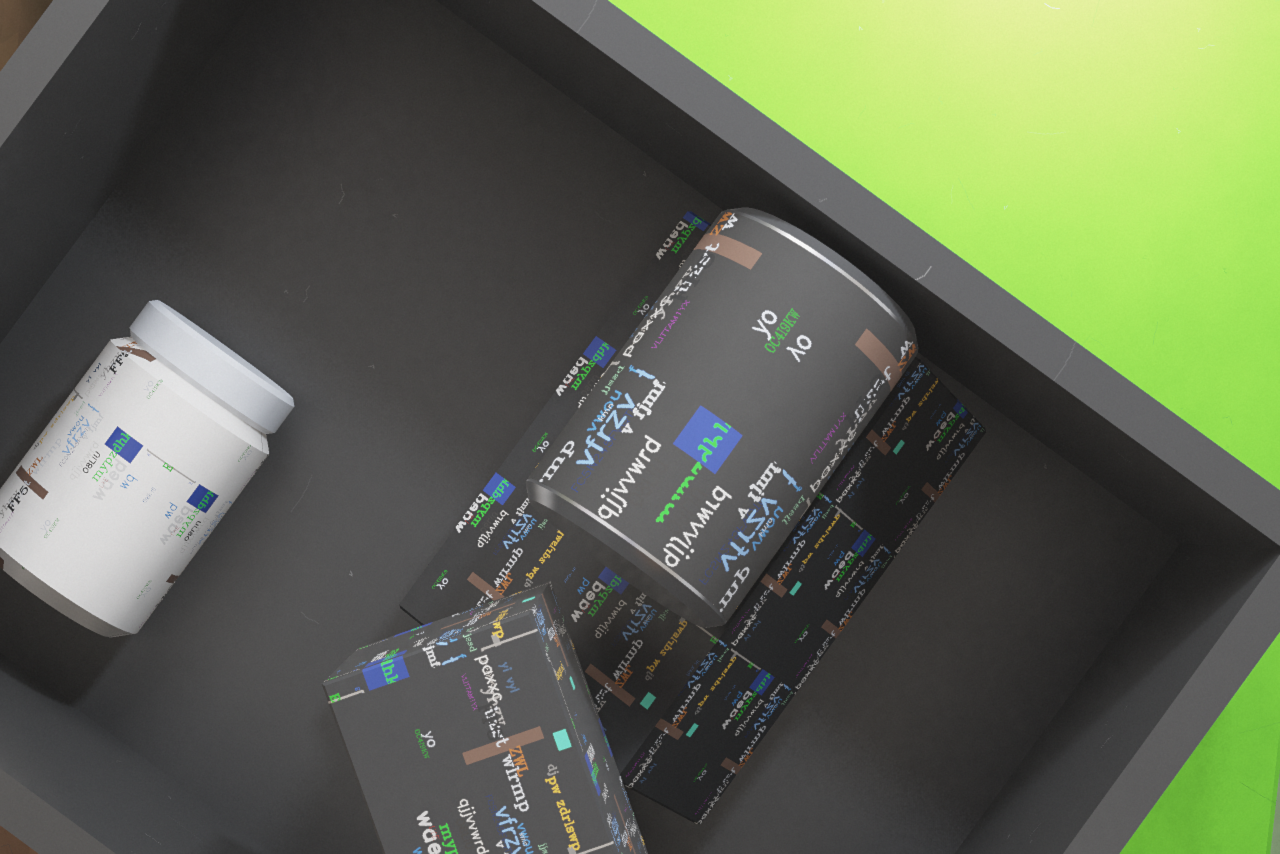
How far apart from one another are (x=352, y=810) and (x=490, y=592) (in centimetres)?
11.7

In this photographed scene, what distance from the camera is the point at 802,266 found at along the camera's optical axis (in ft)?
2.869

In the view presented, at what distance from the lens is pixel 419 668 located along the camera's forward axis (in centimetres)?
85.0

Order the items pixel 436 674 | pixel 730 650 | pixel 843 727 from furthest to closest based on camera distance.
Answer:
1. pixel 843 727
2. pixel 730 650
3. pixel 436 674

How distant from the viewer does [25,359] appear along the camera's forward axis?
1040mm

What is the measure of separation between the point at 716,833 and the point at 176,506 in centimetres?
22.0

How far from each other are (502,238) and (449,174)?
0.096ft

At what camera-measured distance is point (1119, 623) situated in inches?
40.85

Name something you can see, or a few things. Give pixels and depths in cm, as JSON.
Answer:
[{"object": "can", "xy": [724, 414], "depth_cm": 86.8}]

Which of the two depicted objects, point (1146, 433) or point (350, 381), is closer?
point (1146, 433)

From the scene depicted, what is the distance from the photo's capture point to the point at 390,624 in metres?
1.037

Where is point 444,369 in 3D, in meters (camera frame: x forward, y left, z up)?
(1.040, 0.068, 0.020)

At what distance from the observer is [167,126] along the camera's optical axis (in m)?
1.042

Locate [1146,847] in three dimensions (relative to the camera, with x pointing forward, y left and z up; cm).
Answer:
(103.9, -17.7, -14.7)

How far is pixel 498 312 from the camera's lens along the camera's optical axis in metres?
1.040

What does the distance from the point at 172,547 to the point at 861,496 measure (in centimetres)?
23.0

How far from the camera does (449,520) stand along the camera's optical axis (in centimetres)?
103.8

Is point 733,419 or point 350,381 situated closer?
point 733,419
